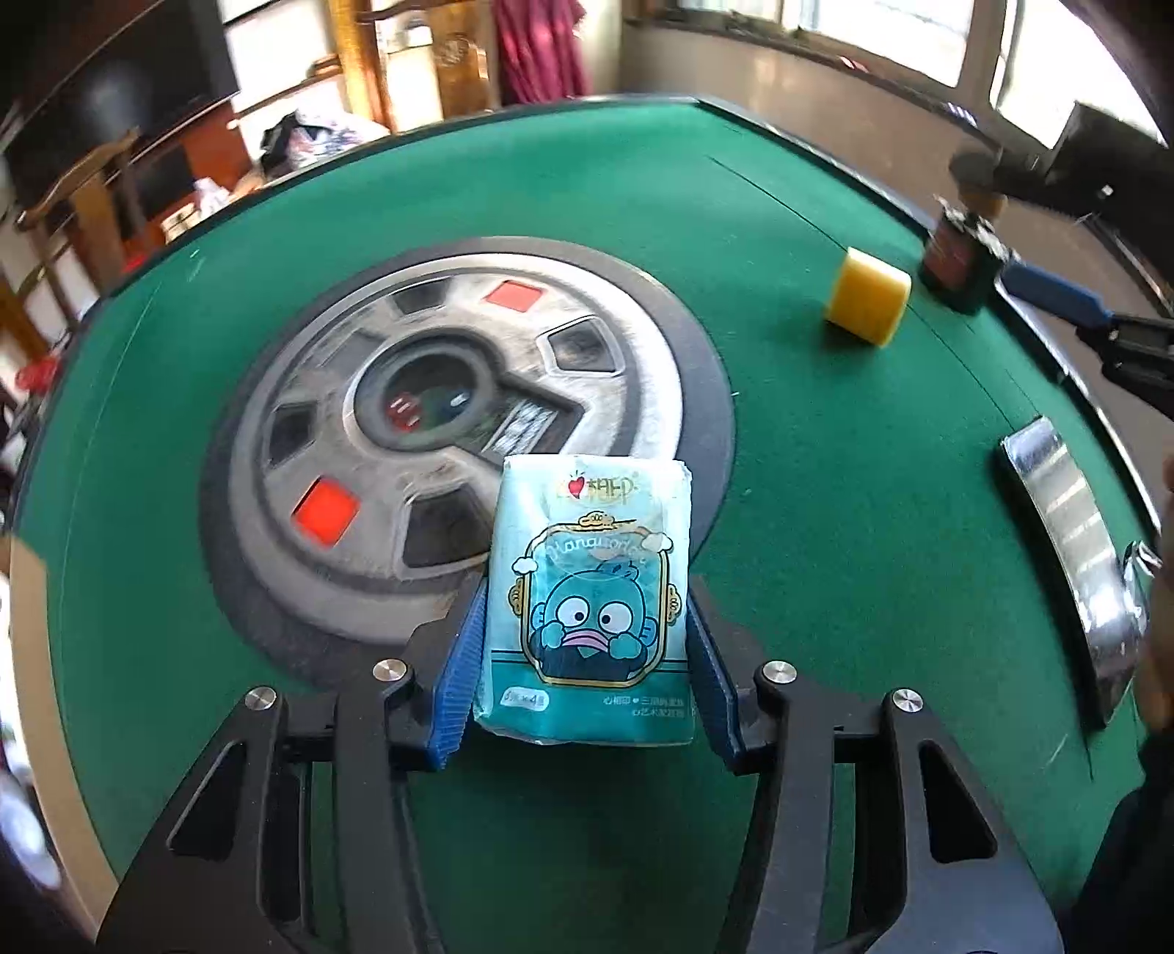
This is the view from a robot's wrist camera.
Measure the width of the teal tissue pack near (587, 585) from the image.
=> 48 millimeters
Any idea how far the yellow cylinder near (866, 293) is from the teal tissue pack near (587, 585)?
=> 179 millimeters
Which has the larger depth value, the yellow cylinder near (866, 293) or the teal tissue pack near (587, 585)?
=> the yellow cylinder
